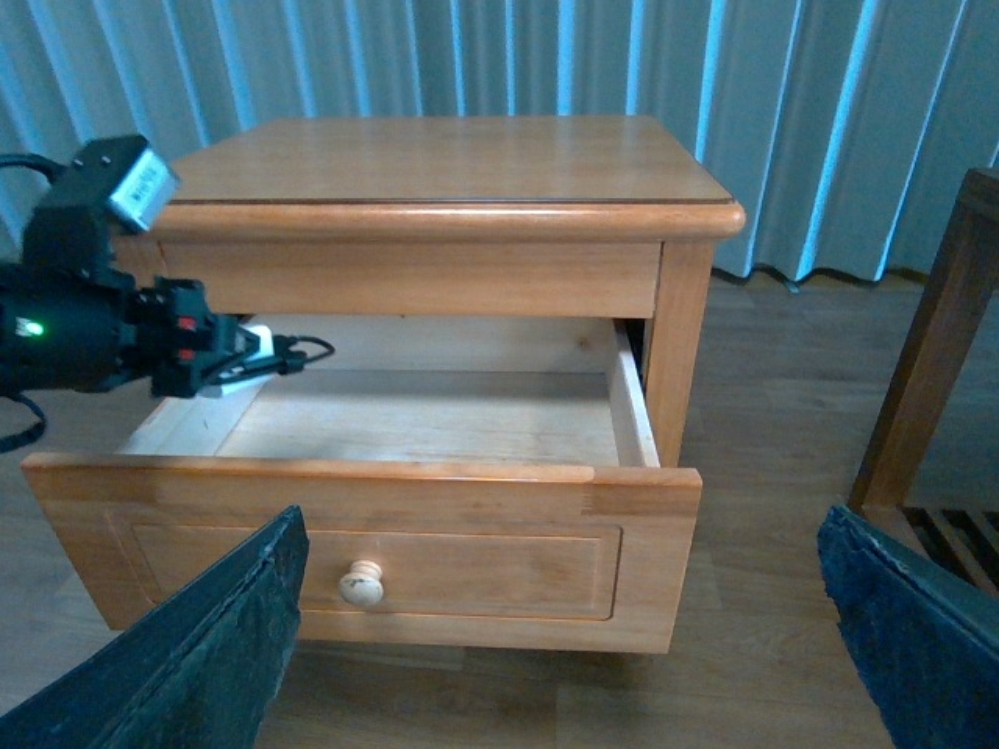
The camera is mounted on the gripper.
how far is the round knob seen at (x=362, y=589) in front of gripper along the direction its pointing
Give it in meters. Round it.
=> It's 0.16 meters.
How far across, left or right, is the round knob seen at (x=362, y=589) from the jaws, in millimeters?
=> It's 85 millimeters left.
